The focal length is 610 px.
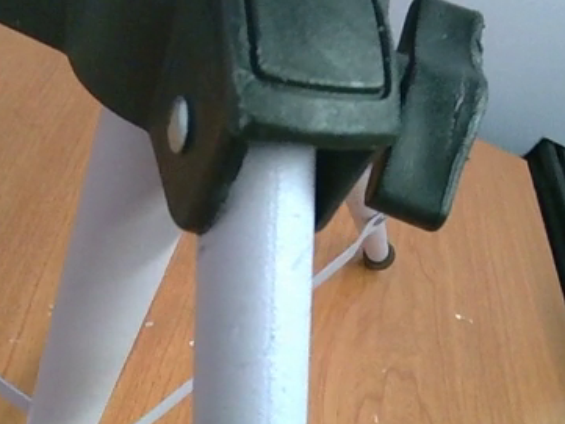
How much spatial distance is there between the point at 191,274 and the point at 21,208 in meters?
0.096

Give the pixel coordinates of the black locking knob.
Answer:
[435,116]

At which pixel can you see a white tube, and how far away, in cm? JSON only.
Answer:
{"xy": [252, 319], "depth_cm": 6.1}

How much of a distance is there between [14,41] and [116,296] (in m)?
0.351

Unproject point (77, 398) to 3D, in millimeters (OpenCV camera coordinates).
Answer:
(-48, 44, 138)

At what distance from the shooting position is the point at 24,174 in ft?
1.079

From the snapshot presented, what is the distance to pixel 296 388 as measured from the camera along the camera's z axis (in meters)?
0.063

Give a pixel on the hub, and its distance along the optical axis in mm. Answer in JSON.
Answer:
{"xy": [271, 8], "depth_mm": 58}

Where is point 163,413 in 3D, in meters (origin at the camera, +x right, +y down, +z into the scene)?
(-0.054, 0.091, 0.267)

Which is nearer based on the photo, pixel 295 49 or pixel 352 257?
pixel 295 49

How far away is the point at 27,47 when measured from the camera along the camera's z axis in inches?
15.87

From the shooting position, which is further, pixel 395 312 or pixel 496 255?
pixel 496 255

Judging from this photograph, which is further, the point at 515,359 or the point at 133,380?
the point at 515,359

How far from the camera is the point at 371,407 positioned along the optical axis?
1.044ft

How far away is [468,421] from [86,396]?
0.854ft

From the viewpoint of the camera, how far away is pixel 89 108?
38.8 cm

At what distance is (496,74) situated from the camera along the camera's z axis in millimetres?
583

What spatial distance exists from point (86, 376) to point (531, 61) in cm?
54.2

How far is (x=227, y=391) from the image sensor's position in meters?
0.061

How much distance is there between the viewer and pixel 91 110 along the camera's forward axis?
0.387 m
